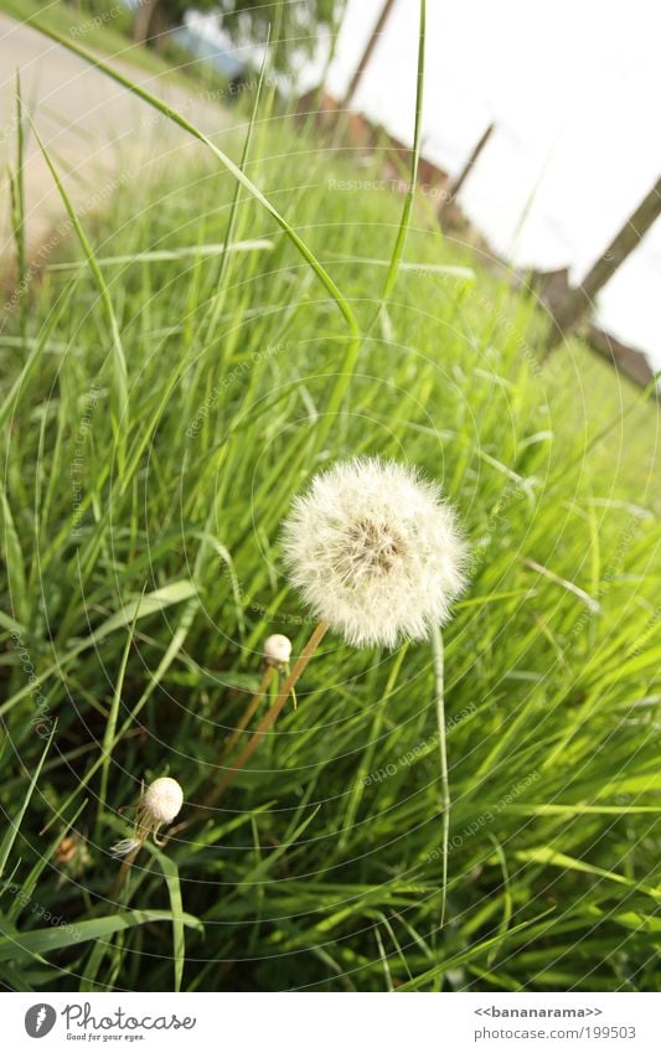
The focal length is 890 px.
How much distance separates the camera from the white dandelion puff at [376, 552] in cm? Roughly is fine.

24 centimetres.

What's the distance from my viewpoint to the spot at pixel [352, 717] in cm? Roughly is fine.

30 centimetres.

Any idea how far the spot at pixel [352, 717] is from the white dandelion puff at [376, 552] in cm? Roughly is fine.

8 centimetres.

